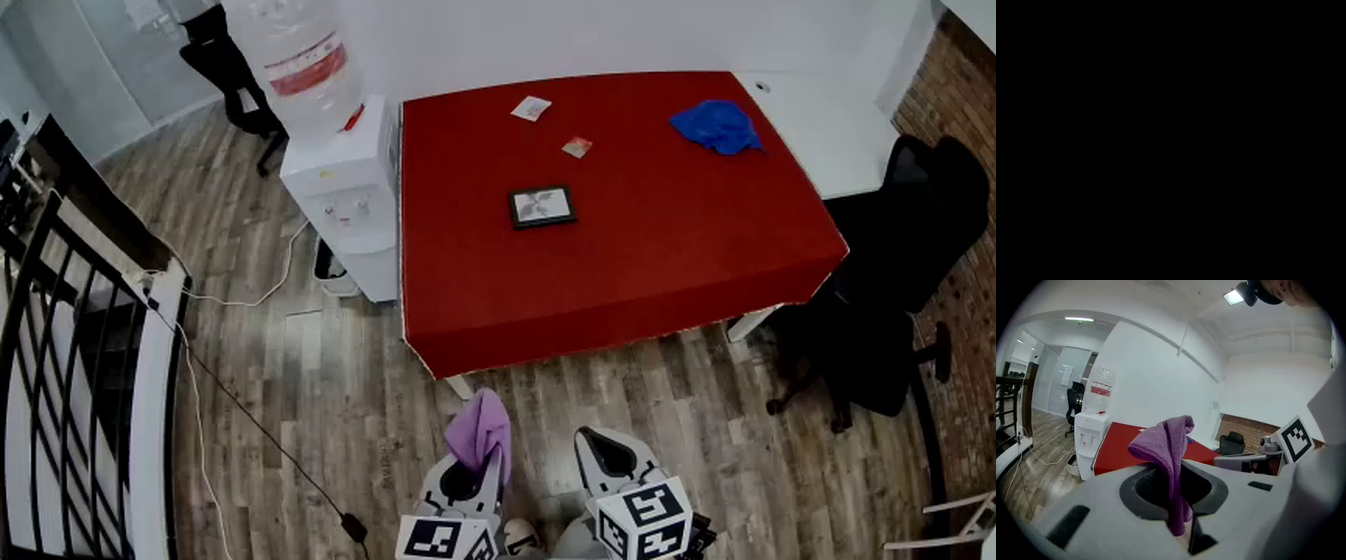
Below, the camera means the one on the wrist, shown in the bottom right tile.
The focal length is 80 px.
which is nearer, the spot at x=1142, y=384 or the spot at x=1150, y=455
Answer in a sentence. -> The spot at x=1150, y=455 is nearer.
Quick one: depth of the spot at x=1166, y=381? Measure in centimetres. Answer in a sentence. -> It's about 116.5 cm away.
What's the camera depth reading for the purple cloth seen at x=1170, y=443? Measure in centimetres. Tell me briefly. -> Estimated at 9.7 cm.
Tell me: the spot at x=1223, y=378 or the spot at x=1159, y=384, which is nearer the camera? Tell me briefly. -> The spot at x=1159, y=384.
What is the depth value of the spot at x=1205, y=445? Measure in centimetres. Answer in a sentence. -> It's roughly 118.6 cm from the lens.
